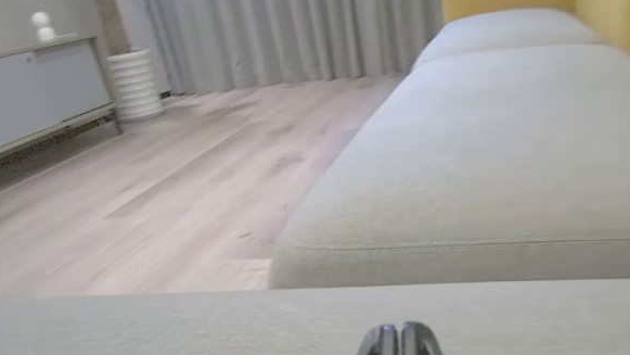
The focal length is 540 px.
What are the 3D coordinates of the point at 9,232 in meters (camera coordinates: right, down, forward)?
(-0.981, 0.188, 1.869)

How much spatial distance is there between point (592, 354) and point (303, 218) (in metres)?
0.39

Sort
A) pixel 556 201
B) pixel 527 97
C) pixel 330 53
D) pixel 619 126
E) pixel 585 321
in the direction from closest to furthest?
pixel 585 321 → pixel 556 201 → pixel 619 126 → pixel 527 97 → pixel 330 53

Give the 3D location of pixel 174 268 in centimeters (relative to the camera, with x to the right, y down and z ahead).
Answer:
(-34.8, 22.8, 137.1)

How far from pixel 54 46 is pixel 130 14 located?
1.14 m

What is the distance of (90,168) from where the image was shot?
2485 mm

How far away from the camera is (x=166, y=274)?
1.35m

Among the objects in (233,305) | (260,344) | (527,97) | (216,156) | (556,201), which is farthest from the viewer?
(216,156)

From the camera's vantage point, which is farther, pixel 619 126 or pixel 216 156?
pixel 216 156

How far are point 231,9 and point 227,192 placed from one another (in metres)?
2.25

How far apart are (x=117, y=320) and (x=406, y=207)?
0.969 feet

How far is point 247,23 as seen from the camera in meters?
3.81

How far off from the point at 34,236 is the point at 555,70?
5.218 ft

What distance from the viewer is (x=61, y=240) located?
1.72 meters

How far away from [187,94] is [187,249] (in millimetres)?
2759

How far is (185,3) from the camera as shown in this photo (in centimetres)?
389.2

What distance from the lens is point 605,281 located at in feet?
1.11

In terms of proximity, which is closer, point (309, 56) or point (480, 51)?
point (480, 51)

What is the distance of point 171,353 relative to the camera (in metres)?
0.33

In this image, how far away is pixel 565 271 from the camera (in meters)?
0.46

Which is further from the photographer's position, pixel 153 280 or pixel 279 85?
pixel 279 85

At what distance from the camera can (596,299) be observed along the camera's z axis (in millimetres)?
305

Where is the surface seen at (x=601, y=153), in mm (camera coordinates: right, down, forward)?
(316, -30, 575)
